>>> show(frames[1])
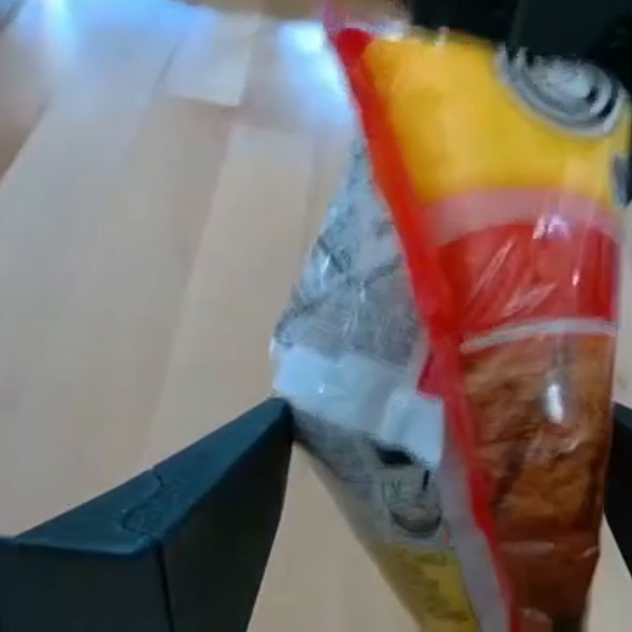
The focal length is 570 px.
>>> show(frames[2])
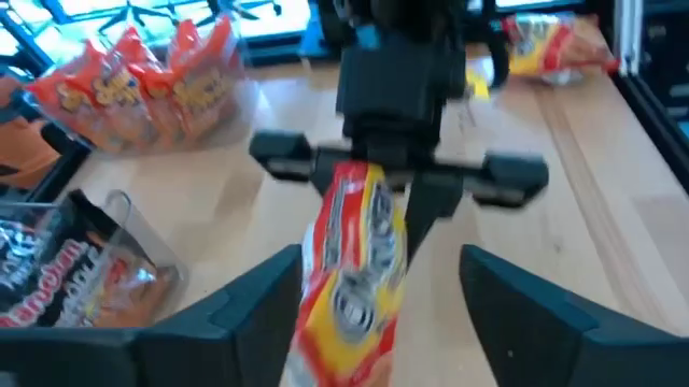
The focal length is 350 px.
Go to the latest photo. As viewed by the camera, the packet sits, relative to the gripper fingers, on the left.
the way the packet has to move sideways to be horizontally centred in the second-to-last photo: left.
